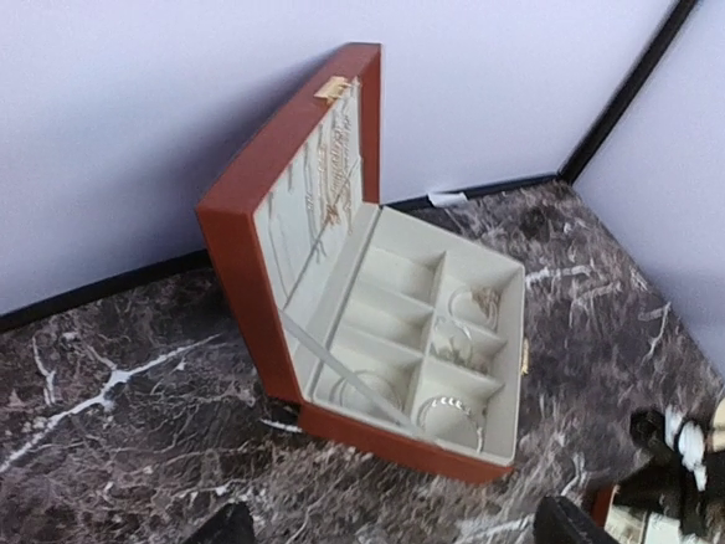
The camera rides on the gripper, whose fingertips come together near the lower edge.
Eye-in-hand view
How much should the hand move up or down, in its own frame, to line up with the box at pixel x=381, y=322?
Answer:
Down by 10.3 cm.
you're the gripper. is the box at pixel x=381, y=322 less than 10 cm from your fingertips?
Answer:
No.
